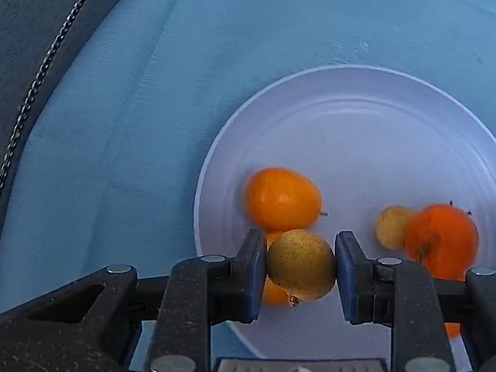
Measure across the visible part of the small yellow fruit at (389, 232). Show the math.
Actual span ≈ 2.4 cm
Opposite edges: (384, 247), (399, 205)
Span in the image = sqrt((399 - 384)^2 + (247 - 205)^2) = 45 px
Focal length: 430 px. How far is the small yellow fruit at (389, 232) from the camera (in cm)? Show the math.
Distance from the camera = focal length * actual span / span in the image = 430 * 2.4 / 45 = 22.9 cm
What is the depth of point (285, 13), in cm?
30.6
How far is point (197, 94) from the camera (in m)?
0.26
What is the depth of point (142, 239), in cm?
21.2
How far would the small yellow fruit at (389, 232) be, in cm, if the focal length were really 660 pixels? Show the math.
Distance from the camera = focal length * actual span / span in the image = 660 * 2.4 / 45 = 35.2 cm
